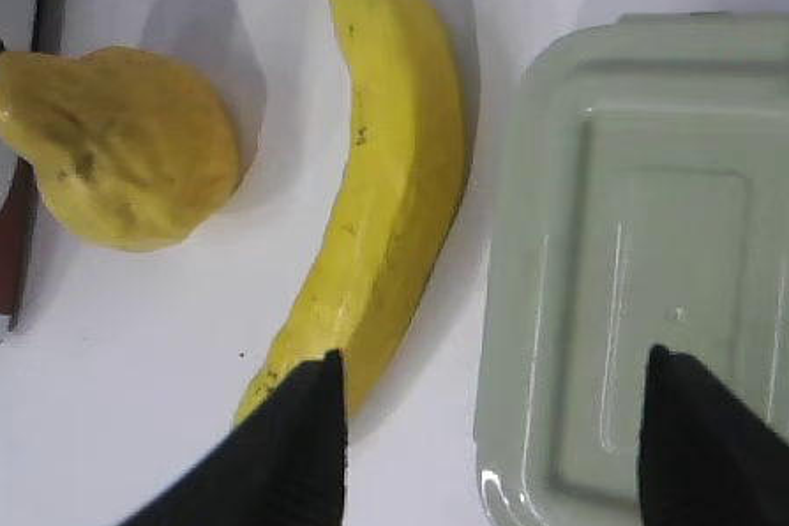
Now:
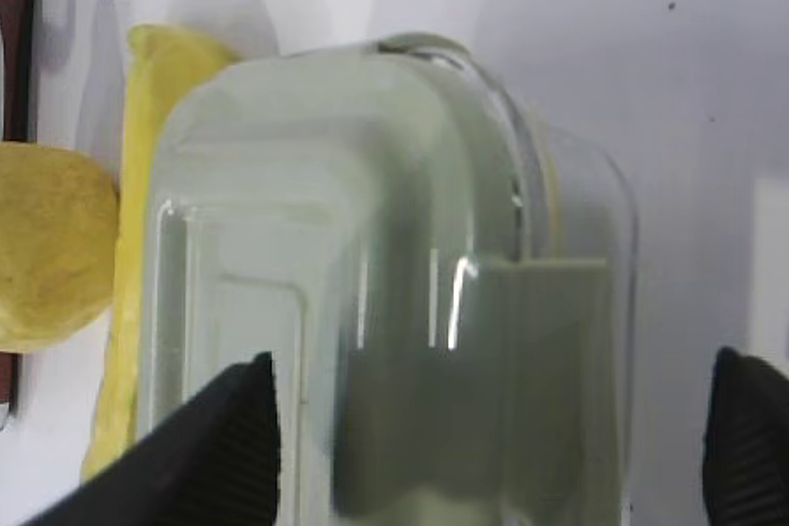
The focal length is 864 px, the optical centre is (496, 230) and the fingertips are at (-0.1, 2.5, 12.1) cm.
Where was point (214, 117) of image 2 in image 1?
[635, 49]
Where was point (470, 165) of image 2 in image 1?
out of view
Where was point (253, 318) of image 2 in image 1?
[682, 197]
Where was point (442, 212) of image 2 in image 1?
out of view
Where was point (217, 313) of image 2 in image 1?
[632, 194]
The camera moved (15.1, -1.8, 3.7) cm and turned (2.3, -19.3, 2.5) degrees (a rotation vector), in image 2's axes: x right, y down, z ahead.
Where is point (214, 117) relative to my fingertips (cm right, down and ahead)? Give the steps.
Same point in image 1: (635, 49)
Lens distortion: small
Without the rotation = (635, 49) rotated by (-2.3, 19.3, -2.5) degrees = (952, 52)
Parallax in x = 952 − 214 = 738 px
Pixels from centre = 952 − 496 = 456 px
Depth = (focal length × move right − pixels from centre × move ahead) ÷ parallax = (864 × 15.1 − 456 × 3.7) ÷ 738 = (13046.4 − 1687.2) ÷ 738 = 11359.2 ÷ 738 = 15.4 cm
Right of the camera = (x − centre x) × depth ÷ focal length = (214 − 496) × 15.4 ÷ 864 = -5.0 cm
Down from the camera = (y − centre y) × depth ÷ focal length = (117 − 230) × 15.4 ÷ 864 = -2.0 cm
From the fingertips = (right, down, depth) − fingertips = (-5.0, -2.0, 15.4) − (-0.1, 2.5, 12.1) = (-4.9, -4.5, 3.3) cm
Between the fingers? no
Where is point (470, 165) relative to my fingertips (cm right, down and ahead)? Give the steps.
Same point in image 1: out of view, so can't triangulate
Estimated depth ≈ 11.3 cm
Right of the camera = (x − centre x) × depth ÷ focal length = (470 − 496) × 11.3 ÷ 864 = -0.3 cm
Down from the camera = (y − centre y) × depth ÷ focal length = (165 − 230) × 11.3 ÷ 864 = -0.9 cm
From the fingertips = (right, down, depth) − fingertips = (-0.3, -0.9, 11.3) − (-0.1, 2.5, 12.1) = (-0.2, -3.4, -0.8) cm
Between the fingers? no
